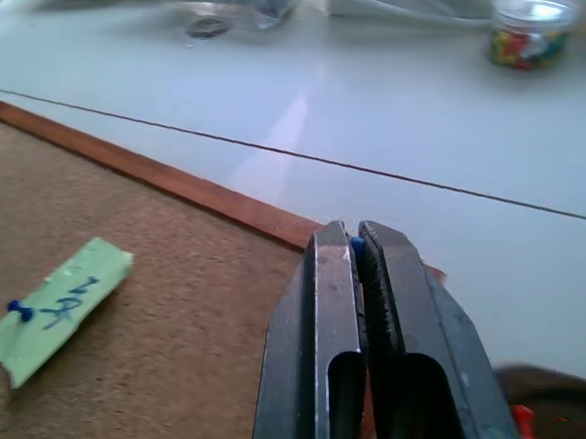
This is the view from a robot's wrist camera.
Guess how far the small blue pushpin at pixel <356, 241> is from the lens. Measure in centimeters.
That's 8.9cm.
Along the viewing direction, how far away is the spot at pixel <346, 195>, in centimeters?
Looks like 21.9cm.
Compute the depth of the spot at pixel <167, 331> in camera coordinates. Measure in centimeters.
About 18.0cm.
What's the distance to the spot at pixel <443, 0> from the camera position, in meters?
Around 0.291m.
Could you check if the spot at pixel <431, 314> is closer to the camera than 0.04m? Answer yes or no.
no
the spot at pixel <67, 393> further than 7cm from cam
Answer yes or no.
yes
